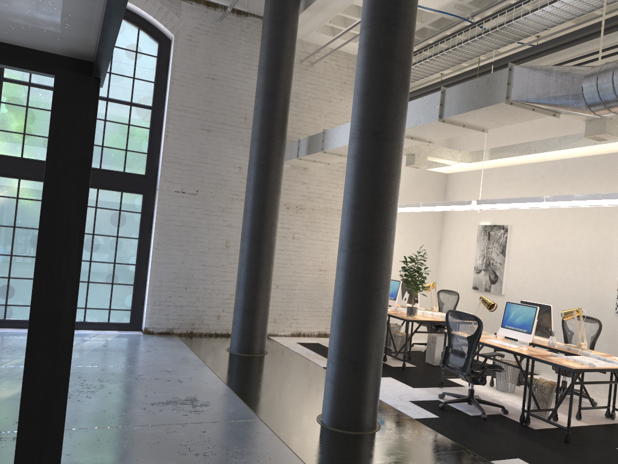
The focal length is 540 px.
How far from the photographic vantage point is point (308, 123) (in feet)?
31.1

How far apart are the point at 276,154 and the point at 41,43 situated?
19.0 ft

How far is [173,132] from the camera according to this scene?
8511mm

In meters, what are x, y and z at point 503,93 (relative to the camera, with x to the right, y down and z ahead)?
(1.64, -1.24, 4.53)

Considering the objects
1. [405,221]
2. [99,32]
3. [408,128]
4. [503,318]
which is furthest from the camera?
[405,221]

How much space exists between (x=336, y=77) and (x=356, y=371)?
636cm

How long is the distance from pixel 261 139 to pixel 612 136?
4.46 m

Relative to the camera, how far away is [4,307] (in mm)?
7885

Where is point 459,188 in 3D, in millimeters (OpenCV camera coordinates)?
(2931, -1013, 10415)

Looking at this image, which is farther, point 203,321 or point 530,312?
point 203,321

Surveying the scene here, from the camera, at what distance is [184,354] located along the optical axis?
7.30 m

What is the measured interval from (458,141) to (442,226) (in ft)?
5.65

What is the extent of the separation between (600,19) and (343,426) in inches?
263

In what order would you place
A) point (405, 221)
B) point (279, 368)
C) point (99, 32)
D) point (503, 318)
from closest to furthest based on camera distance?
point (99, 32) → point (503, 318) → point (279, 368) → point (405, 221)

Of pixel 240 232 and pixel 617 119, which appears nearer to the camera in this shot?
pixel 617 119

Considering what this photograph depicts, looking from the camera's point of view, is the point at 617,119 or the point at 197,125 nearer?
the point at 617,119

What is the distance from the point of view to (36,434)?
199cm

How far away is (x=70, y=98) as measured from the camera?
200cm

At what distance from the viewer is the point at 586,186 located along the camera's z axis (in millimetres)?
7883

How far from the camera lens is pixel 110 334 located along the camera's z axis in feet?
26.7

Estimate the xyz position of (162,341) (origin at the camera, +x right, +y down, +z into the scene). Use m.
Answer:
(-2.19, 1.51, 7.99)

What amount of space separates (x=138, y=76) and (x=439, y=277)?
6.66m

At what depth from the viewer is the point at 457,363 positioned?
6.09 m
